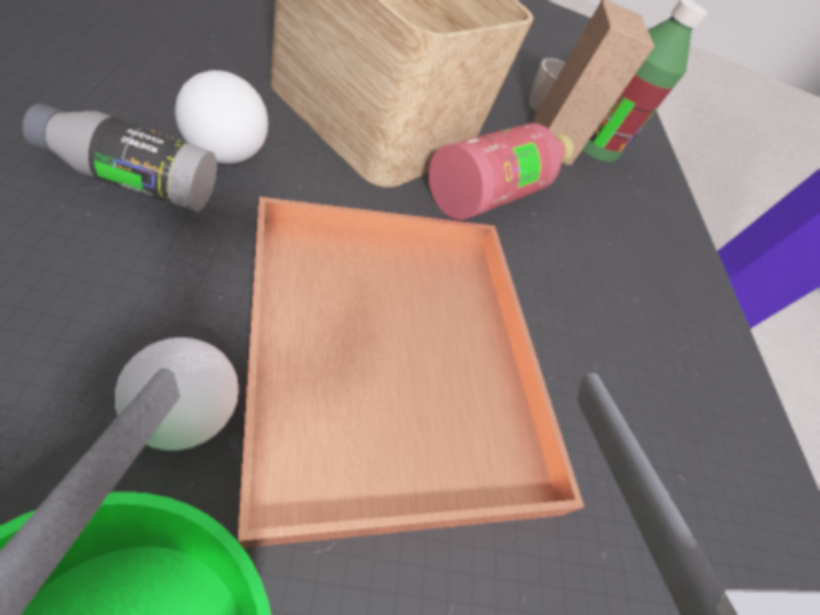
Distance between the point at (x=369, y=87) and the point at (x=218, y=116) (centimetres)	12
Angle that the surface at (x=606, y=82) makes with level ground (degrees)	90
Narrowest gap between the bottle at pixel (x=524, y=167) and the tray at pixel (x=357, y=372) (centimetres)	1
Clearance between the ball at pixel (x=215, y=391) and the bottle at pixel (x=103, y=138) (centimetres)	12
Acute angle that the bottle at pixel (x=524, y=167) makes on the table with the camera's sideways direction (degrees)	39
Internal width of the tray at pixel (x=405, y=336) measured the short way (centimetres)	19
